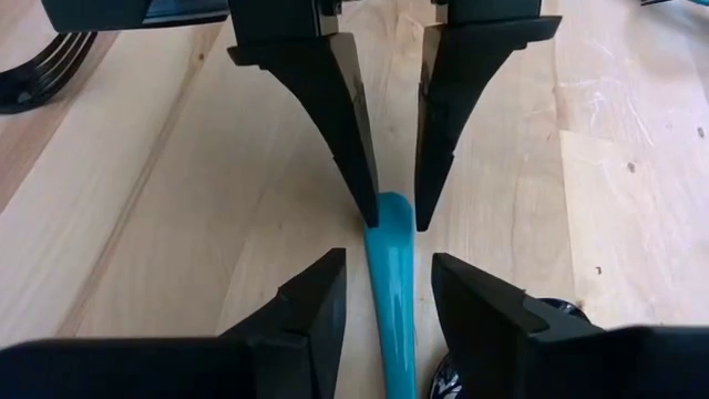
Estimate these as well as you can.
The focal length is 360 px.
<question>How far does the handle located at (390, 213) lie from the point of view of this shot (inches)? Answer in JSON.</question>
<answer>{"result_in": 5.8}</answer>
